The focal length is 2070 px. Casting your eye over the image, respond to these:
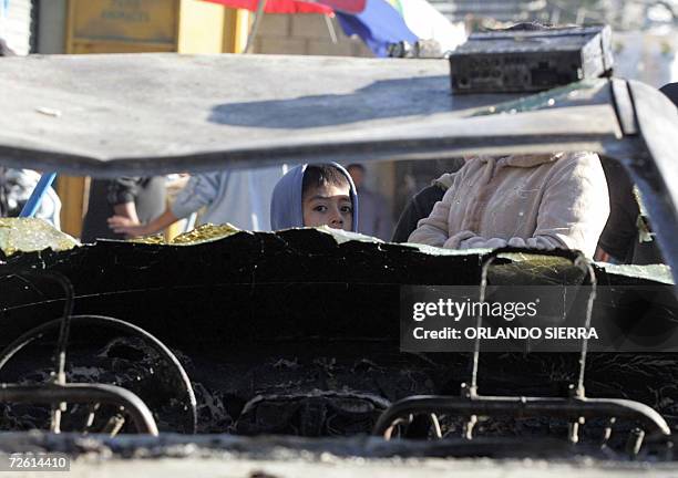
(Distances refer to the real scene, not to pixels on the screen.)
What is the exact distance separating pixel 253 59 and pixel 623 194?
10.9 ft

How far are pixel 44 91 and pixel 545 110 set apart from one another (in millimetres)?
1083

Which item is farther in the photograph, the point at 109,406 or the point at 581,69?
the point at 109,406

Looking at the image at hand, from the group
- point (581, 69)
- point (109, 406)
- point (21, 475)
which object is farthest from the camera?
point (109, 406)

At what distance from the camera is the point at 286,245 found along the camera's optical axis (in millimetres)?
5108

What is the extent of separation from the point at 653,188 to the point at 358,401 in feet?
5.95

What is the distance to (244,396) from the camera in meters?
5.20

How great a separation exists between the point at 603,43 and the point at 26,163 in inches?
48.9

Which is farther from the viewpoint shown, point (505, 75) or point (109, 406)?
point (109, 406)

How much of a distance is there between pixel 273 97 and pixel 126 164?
73 cm

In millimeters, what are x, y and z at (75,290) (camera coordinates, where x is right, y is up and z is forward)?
(-653, -128, 5142)

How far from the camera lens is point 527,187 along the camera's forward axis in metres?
5.94

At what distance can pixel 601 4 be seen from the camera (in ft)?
167

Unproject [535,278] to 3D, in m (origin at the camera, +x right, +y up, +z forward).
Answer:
(0.48, -0.10, 5.04)

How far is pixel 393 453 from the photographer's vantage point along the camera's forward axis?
310 cm

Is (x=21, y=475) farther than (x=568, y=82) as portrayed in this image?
No

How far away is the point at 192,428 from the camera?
461 cm

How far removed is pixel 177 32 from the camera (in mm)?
15344

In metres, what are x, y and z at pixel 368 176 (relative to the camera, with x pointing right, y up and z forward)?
(0.25, 0.53, 17.54)

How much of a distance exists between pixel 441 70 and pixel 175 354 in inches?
52.1

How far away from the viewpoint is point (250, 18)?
17928 mm

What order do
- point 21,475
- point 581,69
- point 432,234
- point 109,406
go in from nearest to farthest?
point 21,475 < point 581,69 < point 109,406 < point 432,234

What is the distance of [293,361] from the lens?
525 cm
